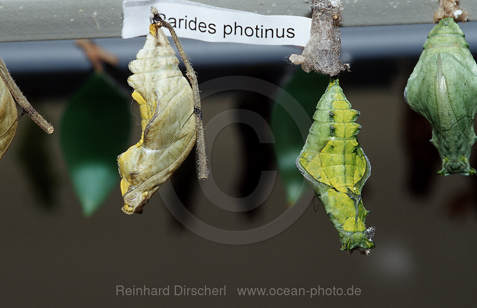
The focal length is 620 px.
### how big is the green chrysalis near 338,167 lengthwise
No need to be exact.
approximately 3 cm

### Check whether the width of the green chrysalis near 338,167 is under 2.6 cm.
yes

### The length of the brown twig near 195,94 is what? No need to be exact.
approximately 3 cm

### What's the range from the camera to the brown twig near 195,94? No need to be exact.
approximately 10 cm

